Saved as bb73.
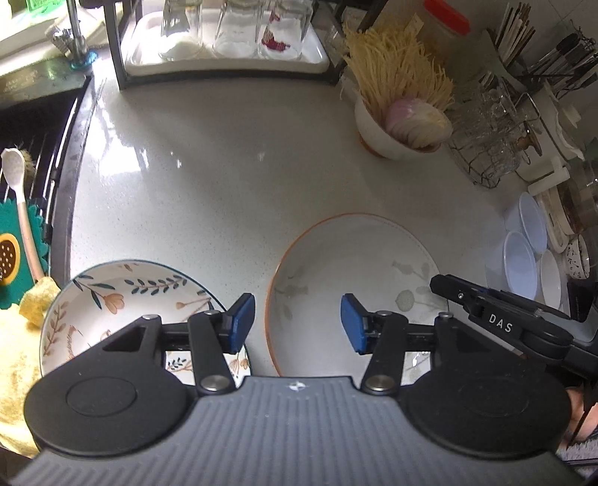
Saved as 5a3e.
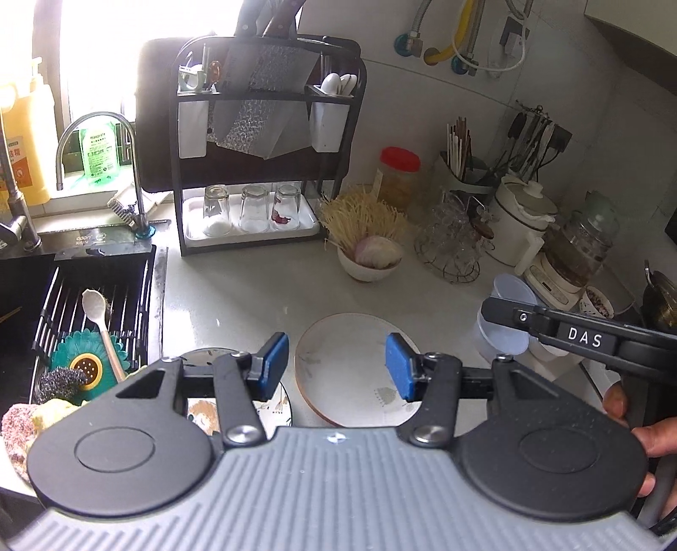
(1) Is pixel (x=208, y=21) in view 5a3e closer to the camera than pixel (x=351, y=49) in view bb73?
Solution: no
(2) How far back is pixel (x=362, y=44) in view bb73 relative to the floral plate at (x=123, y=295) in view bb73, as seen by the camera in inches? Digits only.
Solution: 1.7
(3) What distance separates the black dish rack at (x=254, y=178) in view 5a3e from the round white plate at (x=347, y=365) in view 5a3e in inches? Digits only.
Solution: 14.6
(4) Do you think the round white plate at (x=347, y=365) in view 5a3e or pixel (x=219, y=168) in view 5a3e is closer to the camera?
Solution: round white plate at (x=347, y=365) in view 5a3e
